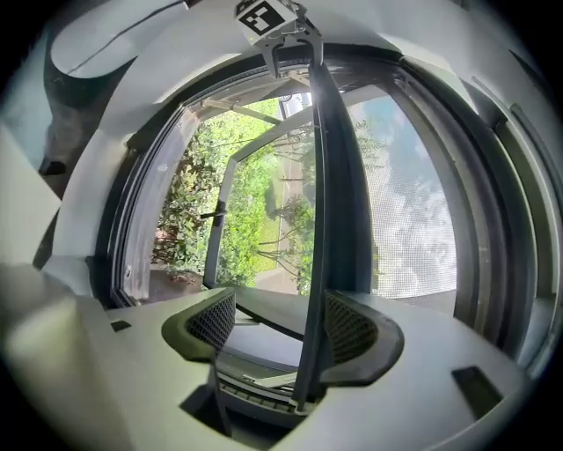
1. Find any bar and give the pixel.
(327, 175)
